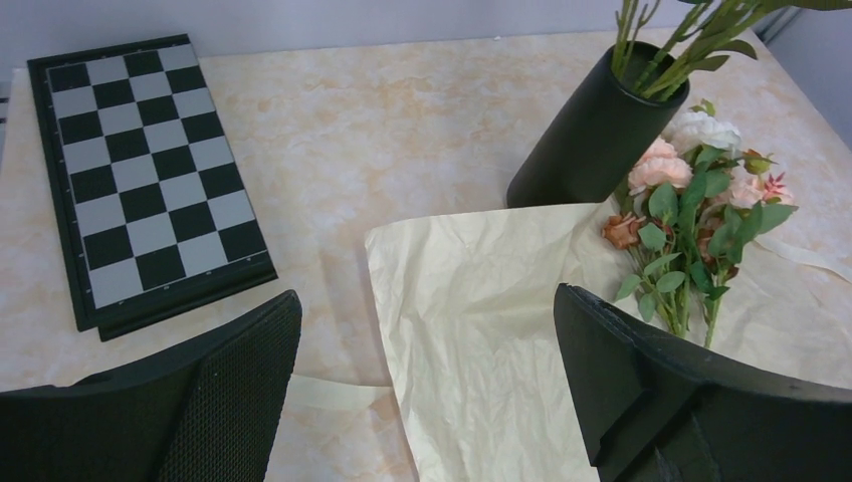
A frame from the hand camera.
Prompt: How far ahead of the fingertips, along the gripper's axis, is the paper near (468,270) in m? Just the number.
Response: 0.154

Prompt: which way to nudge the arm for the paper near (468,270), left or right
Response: right

